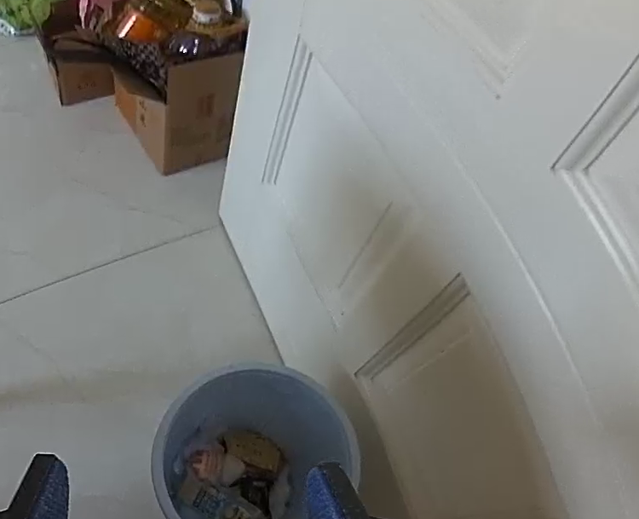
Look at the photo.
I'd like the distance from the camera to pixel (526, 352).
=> Roughly 44.4 cm.
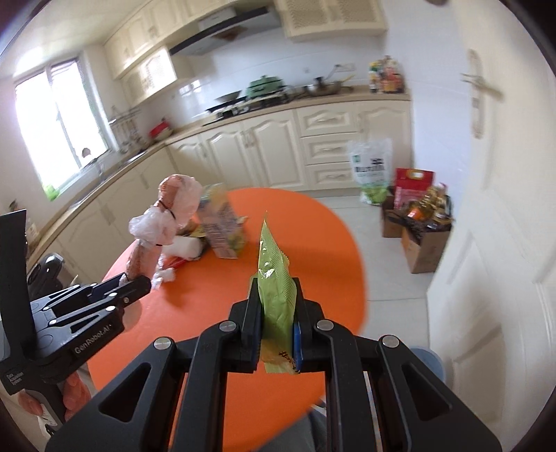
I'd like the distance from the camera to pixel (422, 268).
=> Roughly 95.0 cm.
